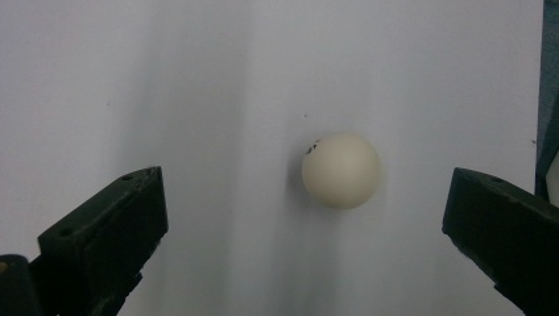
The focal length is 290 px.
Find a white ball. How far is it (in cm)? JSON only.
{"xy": [340, 161], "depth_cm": 13.7}
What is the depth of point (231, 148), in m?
0.180
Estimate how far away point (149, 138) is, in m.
0.185
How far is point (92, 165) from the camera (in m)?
0.189
